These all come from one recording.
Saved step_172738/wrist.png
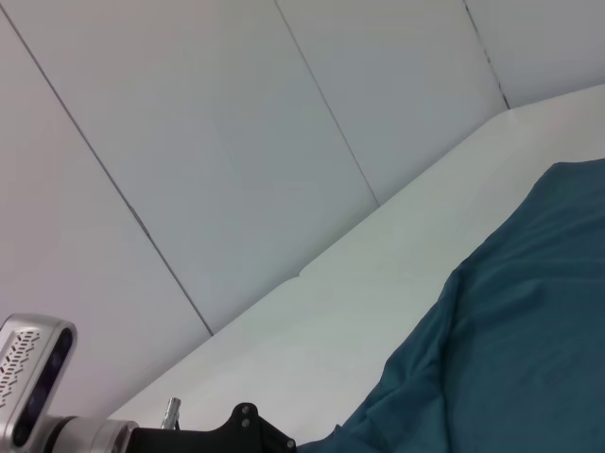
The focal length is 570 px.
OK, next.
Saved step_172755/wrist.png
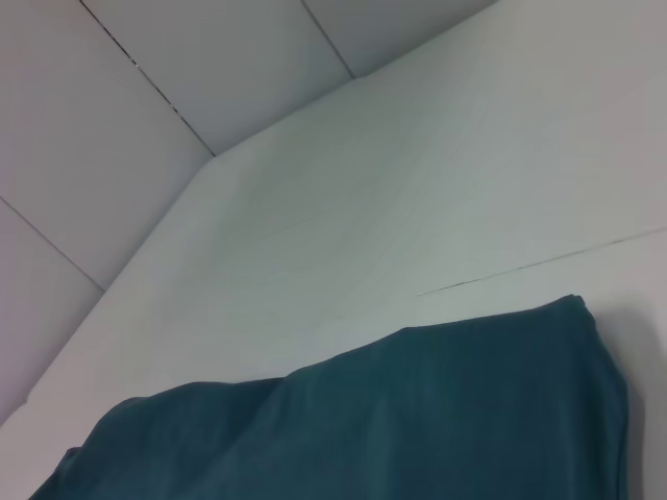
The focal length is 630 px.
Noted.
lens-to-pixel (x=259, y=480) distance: 43.2 cm
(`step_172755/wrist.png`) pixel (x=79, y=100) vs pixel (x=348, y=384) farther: pixel (x=79, y=100)
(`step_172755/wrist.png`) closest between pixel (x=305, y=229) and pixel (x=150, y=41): pixel (x=305, y=229)
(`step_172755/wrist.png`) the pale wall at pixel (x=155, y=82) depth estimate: 120.2 cm
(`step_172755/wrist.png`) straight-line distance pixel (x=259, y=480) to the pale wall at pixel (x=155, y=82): 95.1 cm
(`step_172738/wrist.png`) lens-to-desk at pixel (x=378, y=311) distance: 65.6 cm
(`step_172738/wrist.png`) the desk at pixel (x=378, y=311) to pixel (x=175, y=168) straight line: 39.1 cm
